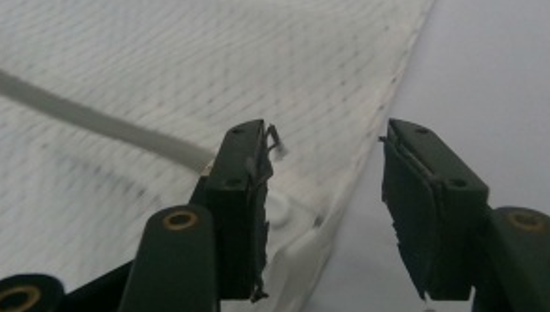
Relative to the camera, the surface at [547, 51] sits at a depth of 0.16 m.
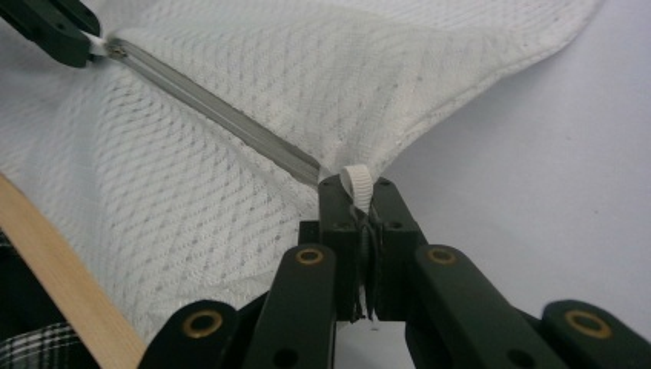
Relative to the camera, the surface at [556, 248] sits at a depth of 0.13 m.
